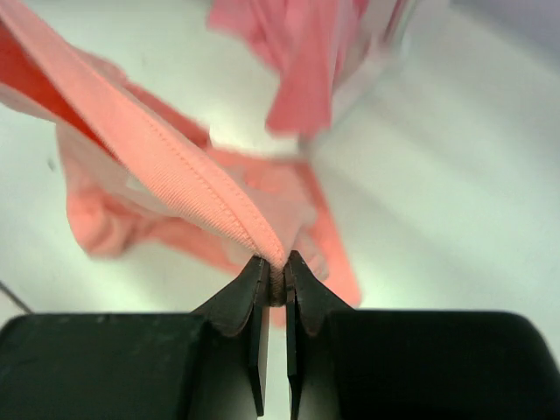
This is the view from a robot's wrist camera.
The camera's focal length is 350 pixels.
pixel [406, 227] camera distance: 0.433 m
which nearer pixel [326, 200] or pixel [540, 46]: pixel [326, 200]
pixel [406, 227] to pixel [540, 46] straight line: 0.359 m
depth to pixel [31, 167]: 0.439 m
